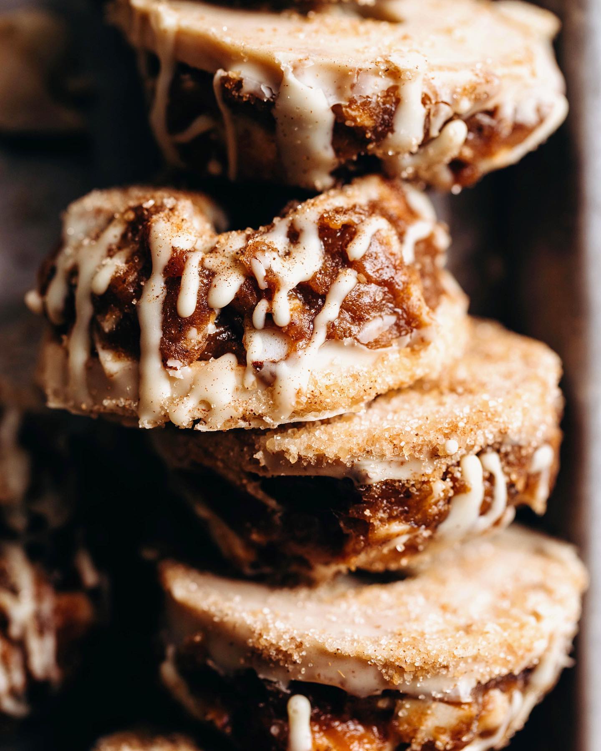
Of point column 575, row 22 and point column 227, row 53, is the latter farther from the camera?
A. No
B. Yes
A. No
Which is nearest the camera out of point column 190, row 318 and point column 46, row 166?
A. point column 190, row 318
B. point column 46, row 166
A. point column 190, row 318
i need the depth for the icing drip at column 154, row 323
A. 40.1 cm
B. 79.9 cm
C. 10.1 cm
D. 20.2 cm
D. 20.2 cm
